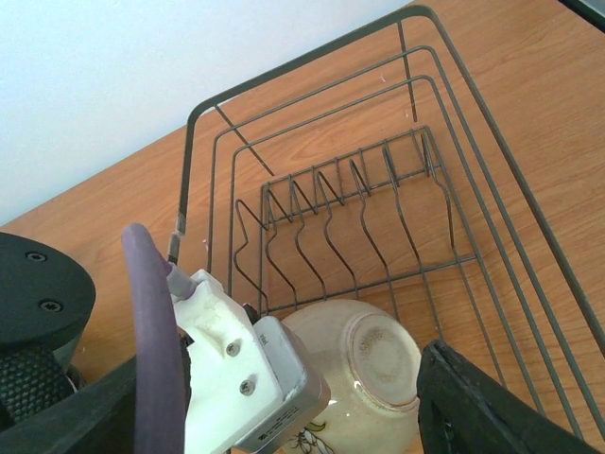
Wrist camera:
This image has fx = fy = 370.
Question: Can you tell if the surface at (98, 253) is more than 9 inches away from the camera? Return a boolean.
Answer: True

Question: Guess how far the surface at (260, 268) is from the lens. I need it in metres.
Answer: It's about 0.403 metres away.

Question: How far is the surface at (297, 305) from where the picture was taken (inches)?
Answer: Approximately 14.3 inches.

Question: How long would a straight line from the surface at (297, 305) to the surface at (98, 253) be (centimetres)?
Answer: Around 35.0 centimetres, point to point.

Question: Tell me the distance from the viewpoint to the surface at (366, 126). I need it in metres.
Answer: That's 0.445 metres.

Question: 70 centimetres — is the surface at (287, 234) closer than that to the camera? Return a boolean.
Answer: True

